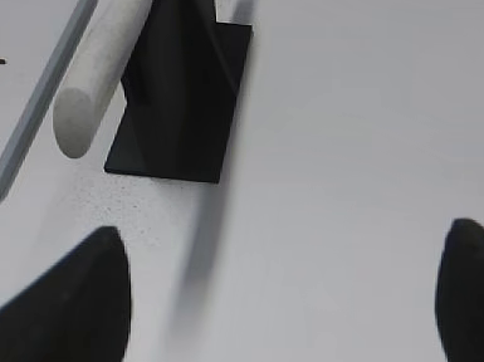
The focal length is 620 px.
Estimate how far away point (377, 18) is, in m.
0.515
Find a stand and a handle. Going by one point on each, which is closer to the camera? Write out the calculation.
Stand: at (185, 78), depth ≈ 40.9 cm
Handle: at (110, 53), depth ≈ 28.4 cm
Compare the depths: 28.4 < 40.9
Closer to the camera: handle
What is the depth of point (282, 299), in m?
0.362
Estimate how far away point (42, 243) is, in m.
0.382
